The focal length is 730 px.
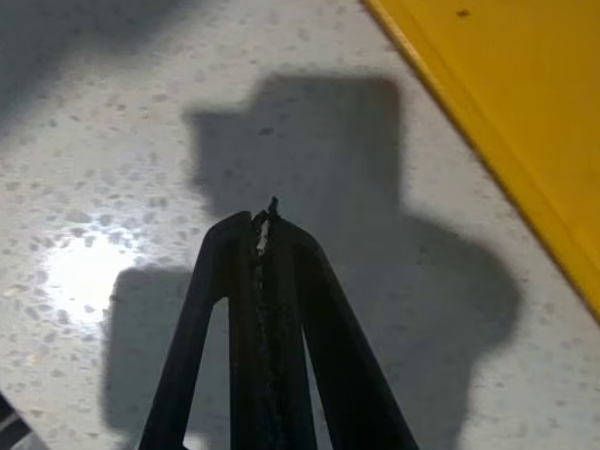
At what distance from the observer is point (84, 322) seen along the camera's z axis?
22.9cm

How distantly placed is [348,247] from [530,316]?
6.4 cm

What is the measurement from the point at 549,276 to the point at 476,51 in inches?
2.99

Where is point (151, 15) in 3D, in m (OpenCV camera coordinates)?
(-0.046, -0.065, 0.228)

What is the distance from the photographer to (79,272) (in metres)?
0.23

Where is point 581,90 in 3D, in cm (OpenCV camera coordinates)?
(8.8, -4.2, 25.3)

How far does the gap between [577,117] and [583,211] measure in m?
0.03

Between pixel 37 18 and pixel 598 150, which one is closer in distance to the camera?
pixel 37 18

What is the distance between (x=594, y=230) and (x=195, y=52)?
0.463 feet

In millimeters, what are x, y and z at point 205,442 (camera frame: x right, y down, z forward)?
(-31, 72, 236)

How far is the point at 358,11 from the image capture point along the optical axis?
0.24 metres

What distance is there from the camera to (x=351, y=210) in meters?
0.24

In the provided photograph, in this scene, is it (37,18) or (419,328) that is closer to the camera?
(37,18)

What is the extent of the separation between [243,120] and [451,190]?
0.232ft

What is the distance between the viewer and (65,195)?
0.744 ft

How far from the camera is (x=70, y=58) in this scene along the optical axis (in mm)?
225

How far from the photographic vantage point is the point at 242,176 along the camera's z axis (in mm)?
235

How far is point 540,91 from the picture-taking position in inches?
9.86

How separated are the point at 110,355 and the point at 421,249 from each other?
0.11 meters

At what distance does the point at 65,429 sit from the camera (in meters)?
0.23

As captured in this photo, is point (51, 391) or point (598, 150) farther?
point (598, 150)
